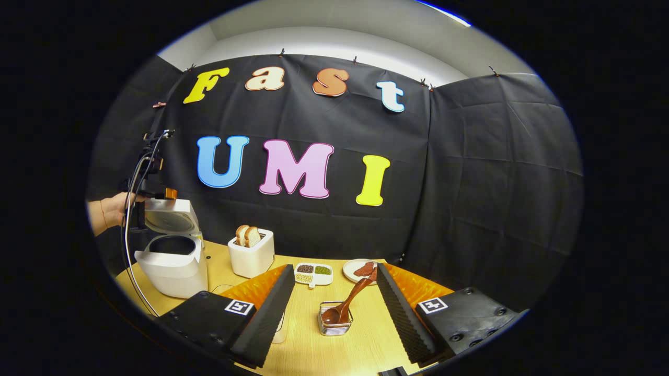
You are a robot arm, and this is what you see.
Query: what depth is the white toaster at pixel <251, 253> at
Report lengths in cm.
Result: Looks like 49.9 cm.
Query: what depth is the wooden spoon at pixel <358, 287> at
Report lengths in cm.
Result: Looks like 35.1 cm.
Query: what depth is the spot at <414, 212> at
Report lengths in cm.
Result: Looks like 95.1 cm.
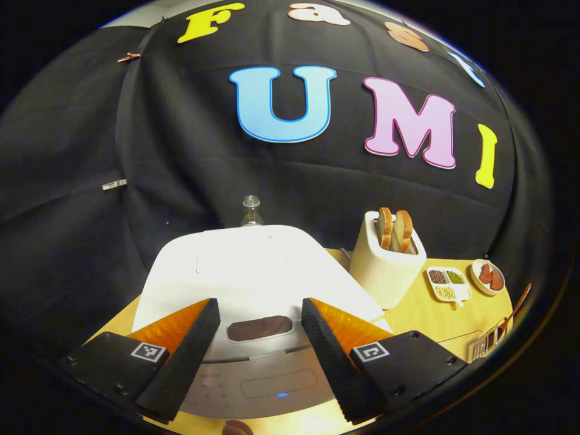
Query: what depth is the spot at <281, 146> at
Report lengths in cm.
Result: Looks like 52.9 cm.
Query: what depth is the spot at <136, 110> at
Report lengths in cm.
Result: Looks like 46.6 cm.
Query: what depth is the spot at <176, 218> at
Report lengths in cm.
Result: Looks like 67.0 cm.
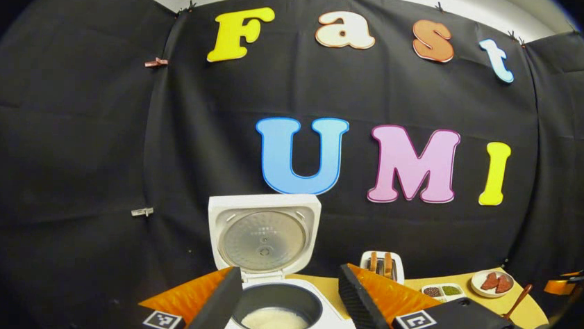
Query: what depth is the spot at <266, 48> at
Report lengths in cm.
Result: Looks like 75.8 cm.
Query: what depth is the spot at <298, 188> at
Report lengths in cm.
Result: Looks like 77.1 cm.
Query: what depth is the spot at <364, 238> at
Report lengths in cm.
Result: Looks like 74.5 cm.
